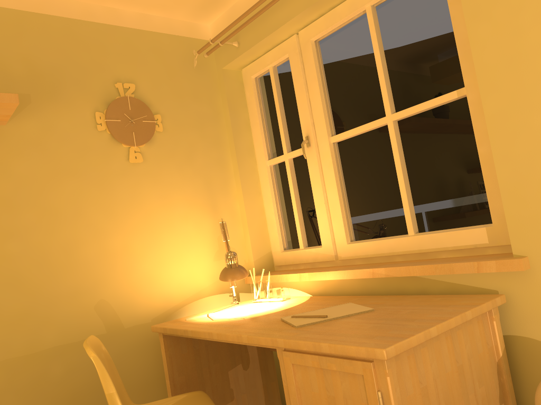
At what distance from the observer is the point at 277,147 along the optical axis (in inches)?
108

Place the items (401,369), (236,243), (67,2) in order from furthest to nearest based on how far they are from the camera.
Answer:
(236,243) > (67,2) > (401,369)

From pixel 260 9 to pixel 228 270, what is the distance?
130 centimetres

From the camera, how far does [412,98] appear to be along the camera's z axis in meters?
2.03

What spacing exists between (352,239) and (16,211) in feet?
5.14

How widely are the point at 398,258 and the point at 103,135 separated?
1.56 meters

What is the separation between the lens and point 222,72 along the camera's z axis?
284cm

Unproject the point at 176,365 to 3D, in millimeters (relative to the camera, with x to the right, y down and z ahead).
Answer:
(-450, 780, 2234)

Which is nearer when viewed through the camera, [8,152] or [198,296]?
[8,152]

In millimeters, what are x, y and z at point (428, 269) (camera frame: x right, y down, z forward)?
(609, 260, 1810)

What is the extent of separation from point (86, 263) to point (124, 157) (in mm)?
573

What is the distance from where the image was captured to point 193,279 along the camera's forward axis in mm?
2550

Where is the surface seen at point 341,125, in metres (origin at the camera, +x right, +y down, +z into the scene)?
(0.36, -0.39, 2.35)

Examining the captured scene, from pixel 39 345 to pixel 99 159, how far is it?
903mm

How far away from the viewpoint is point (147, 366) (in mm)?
2319

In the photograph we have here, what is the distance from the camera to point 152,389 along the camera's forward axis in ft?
7.59

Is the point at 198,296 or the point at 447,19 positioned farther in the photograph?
the point at 198,296

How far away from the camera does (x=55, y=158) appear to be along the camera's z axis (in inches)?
86.8

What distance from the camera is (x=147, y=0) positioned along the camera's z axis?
8.20ft

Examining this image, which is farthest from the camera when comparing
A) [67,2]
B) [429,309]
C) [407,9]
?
[67,2]

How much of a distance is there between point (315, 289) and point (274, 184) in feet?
2.35

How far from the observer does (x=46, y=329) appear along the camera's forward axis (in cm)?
207

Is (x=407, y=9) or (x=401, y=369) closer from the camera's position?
(x=401, y=369)
